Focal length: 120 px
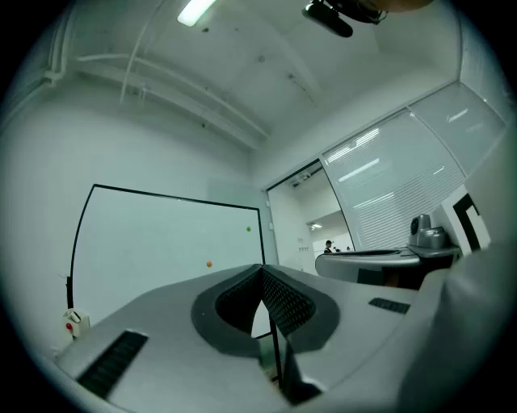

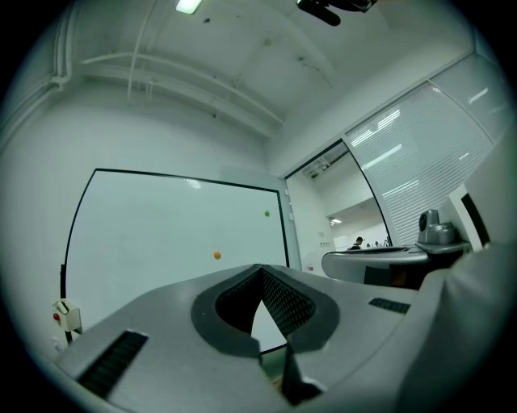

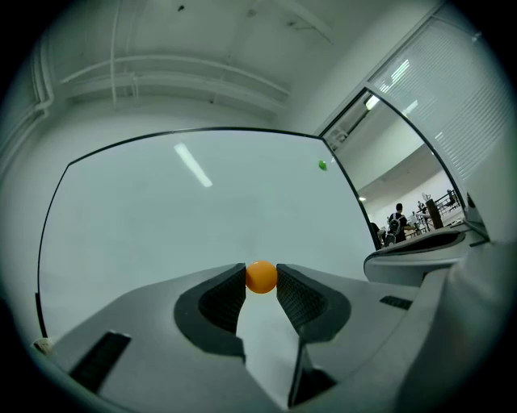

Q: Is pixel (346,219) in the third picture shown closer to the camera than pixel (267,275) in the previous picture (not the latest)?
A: Nope
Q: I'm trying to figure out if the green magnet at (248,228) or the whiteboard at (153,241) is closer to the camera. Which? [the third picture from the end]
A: The whiteboard
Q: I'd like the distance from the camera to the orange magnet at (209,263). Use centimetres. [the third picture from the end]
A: Around 60.6 cm
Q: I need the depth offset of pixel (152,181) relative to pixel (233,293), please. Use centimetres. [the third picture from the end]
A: Around 93.7 cm
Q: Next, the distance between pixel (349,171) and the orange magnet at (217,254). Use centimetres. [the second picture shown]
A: Around 295.2 cm
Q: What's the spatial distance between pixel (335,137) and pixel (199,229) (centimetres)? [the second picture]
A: Around 165.0 cm
